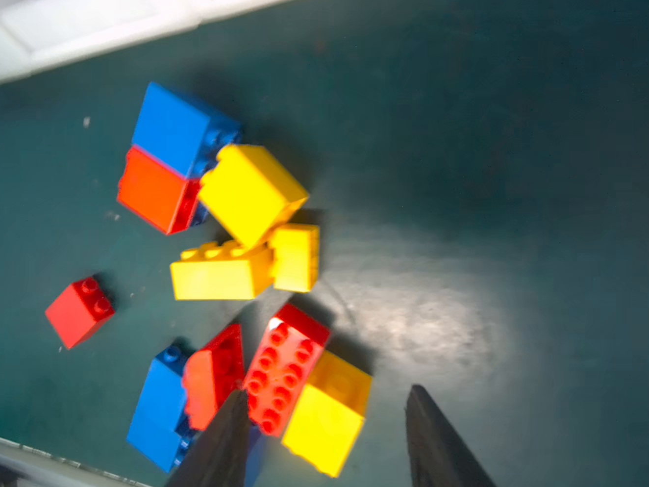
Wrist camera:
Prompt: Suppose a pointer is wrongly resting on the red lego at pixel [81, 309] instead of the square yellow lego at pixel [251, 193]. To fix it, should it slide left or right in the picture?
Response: Right.

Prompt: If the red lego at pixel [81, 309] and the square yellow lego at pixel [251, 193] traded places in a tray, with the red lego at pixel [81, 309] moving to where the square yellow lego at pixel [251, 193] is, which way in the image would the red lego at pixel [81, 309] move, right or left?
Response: Right.

